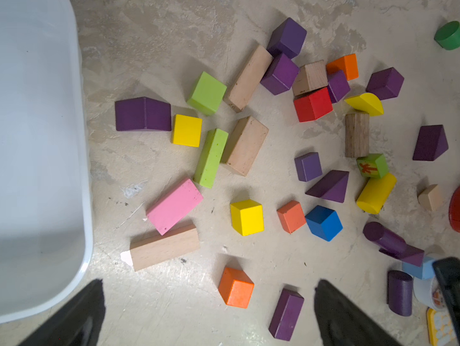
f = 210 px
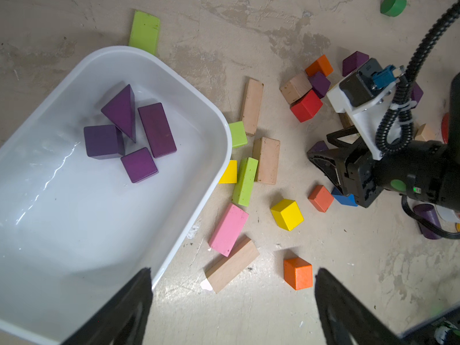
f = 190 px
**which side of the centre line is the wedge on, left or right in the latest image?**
Left

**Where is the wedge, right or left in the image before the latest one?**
Left

